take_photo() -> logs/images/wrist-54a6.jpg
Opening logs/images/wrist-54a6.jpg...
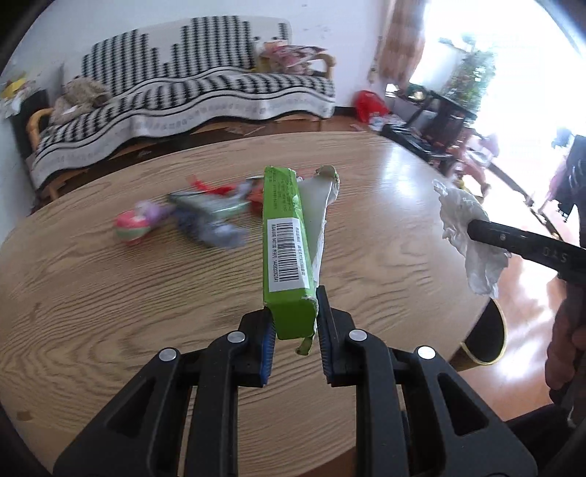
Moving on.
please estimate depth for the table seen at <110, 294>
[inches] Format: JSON {"result_in": 7.6}
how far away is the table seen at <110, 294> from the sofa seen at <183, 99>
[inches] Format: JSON {"result_in": 35.8}
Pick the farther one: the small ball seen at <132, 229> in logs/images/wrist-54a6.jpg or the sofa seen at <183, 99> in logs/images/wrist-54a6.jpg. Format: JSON {"result": "sofa"}
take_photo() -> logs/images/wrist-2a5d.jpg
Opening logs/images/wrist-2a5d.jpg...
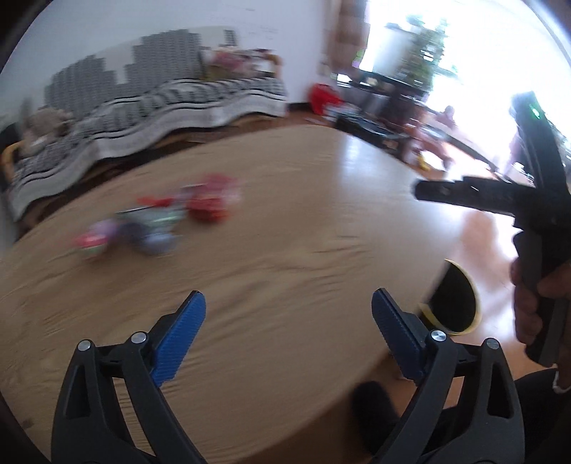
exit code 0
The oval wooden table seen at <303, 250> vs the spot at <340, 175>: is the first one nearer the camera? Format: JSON {"result": true}
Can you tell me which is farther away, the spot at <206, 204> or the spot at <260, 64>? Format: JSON {"result": "spot at <260, 64>"}
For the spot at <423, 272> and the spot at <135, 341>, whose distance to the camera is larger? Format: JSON {"result": "spot at <423, 272>"}
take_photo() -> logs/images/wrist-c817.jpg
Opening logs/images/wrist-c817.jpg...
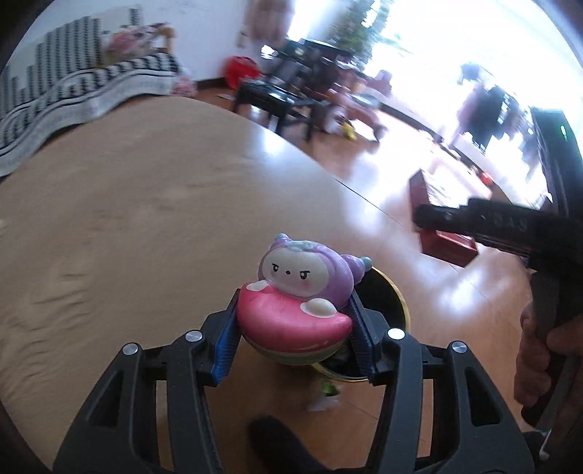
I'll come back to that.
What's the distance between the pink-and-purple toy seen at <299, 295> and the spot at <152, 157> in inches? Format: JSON {"result_in": 10.4}
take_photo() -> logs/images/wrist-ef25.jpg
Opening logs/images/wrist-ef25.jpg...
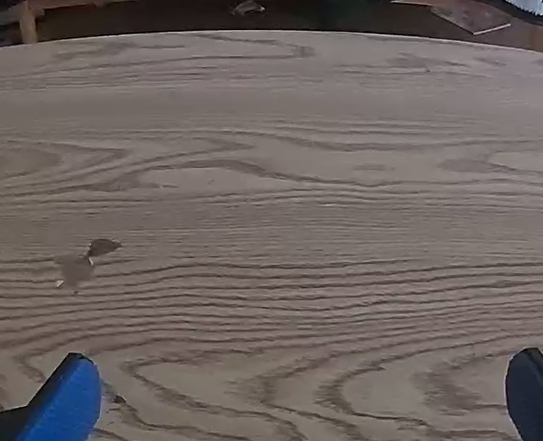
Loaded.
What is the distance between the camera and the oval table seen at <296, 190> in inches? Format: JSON {"result_in": 13.0}
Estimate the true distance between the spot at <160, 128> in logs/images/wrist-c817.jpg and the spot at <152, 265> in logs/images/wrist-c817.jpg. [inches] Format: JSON {"result_in": 10.2}
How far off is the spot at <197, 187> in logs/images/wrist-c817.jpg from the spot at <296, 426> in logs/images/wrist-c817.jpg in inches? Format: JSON {"result_in": 22.9}
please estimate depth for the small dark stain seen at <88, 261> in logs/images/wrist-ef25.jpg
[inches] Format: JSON {"result_in": 11.3}
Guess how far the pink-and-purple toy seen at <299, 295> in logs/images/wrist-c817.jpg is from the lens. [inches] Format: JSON {"result_in": 4.0}
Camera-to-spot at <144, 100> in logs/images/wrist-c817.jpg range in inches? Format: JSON {"result_in": 30.0}
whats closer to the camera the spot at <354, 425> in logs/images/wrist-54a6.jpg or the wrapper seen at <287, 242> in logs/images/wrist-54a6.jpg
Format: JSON {"result": "wrapper seen at <287, 242> in logs/images/wrist-54a6.jpg"}
